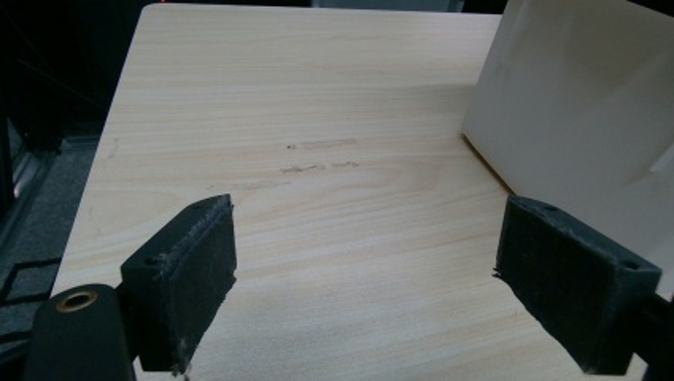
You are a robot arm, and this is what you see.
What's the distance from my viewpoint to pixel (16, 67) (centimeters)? 95.6 centimeters.
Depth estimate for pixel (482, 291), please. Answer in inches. 7.0 inches.
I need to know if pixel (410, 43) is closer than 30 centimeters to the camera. No.
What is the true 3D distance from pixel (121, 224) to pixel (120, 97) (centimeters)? 13.5 centimeters.
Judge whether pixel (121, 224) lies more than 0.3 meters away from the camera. No.
